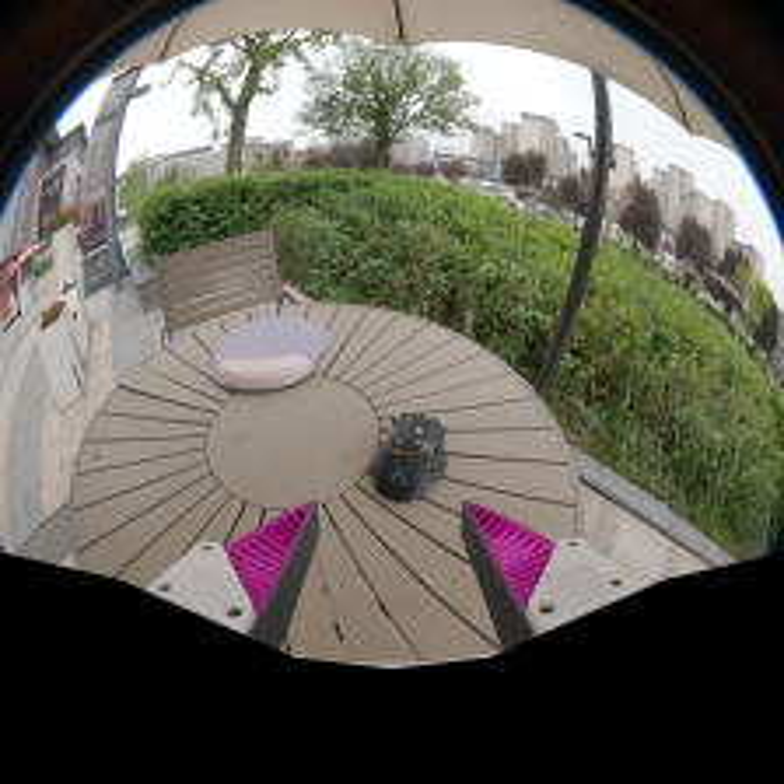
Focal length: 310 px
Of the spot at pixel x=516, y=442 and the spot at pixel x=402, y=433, the spot at pixel x=516, y=442 is lower.
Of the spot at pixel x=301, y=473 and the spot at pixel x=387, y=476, the spot at pixel x=387, y=476 is higher.
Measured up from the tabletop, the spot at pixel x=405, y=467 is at 0.034 m.
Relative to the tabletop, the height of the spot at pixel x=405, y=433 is 0.040 m.
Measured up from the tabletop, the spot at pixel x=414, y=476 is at 0.028 m.
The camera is 0.312 m above the tabletop.
